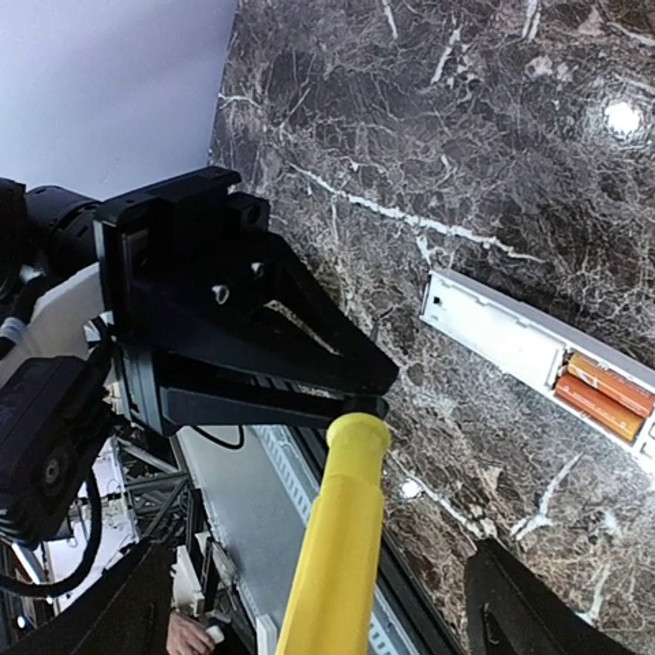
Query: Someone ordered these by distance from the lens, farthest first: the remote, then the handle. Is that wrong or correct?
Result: Correct.
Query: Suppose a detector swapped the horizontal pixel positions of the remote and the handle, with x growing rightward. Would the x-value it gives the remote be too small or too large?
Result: Too small.
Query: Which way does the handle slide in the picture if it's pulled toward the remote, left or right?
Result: Right.
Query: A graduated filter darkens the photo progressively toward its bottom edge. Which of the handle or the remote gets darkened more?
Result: The handle.
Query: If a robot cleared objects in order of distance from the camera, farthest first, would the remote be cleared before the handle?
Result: Yes.
